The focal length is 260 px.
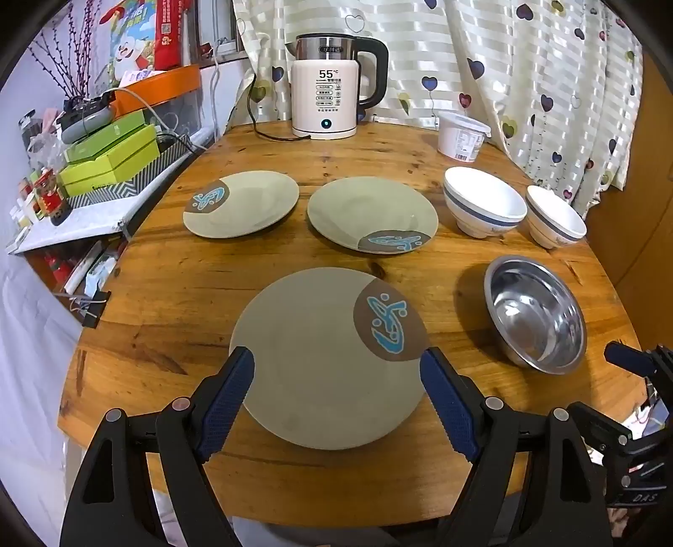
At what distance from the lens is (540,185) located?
0.746 metres

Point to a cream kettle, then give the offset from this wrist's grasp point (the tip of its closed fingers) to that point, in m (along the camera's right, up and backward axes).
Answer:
[326,88], offset (-0.015, 0.408, -0.268)

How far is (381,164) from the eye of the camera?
407mm

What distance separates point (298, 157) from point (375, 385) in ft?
1.288

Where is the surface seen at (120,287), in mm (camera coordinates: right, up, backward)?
(-252, -7, -228)

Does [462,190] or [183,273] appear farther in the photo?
[462,190]

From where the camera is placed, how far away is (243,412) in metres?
0.162

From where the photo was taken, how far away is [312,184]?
0.353 metres

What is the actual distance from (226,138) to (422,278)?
557 millimetres

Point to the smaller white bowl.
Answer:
(555, 217)

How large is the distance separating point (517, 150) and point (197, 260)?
0.924 meters

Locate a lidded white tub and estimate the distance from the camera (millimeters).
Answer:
[461, 135], 403 millimeters

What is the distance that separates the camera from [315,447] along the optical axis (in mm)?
137

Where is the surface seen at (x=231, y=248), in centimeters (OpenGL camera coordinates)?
(-11.3, 3.7, -26.7)

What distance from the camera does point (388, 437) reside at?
15.3cm

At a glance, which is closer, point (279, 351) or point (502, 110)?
point (279, 351)

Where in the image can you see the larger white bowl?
(484,202)

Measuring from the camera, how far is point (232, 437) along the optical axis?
0.488ft

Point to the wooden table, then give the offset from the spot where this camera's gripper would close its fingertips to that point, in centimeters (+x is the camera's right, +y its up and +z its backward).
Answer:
[177, 295], offset (-15.8, 2.2, -9.5)

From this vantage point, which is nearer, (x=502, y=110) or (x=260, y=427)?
(x=260, y=427)

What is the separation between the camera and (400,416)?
15.2cm

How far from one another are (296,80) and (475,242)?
1.484 ft
